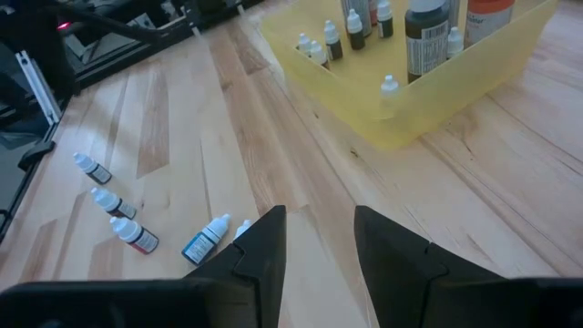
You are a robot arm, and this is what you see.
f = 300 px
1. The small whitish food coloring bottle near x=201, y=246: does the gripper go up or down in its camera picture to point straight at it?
down
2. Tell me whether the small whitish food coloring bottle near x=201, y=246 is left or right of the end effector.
left
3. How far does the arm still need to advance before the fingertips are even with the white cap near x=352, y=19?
30.8cm
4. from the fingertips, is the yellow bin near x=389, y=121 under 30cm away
yes
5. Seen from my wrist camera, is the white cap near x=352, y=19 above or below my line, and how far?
up by 9.6cm
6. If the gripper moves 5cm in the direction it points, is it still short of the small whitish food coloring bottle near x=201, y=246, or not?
yes
